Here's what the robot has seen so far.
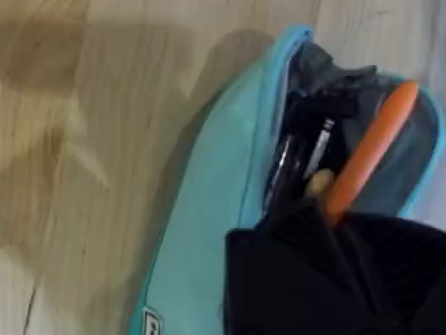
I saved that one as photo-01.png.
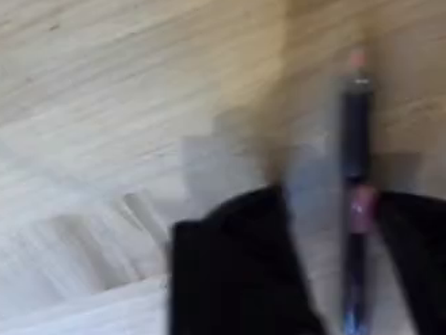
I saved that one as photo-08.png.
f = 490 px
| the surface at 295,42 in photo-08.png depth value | 18 centimeters. |
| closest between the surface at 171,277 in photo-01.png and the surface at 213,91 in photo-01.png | The surface at 171,277 in photo-01.png. |
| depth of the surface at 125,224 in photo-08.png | 21 centimeters. |
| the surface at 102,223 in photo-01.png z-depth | 28 centimeters. |
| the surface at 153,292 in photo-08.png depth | 23 centimeters. |
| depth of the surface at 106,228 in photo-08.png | 22 centimeters. |
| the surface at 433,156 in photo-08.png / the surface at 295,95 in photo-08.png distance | 6 centimeters. |
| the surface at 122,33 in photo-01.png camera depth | 28 centimeters. |
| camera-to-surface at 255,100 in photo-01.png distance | 21 centimeters. |
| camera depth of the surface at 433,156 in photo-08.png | 20 centimeters. |
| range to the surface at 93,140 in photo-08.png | 20 centimeters. |
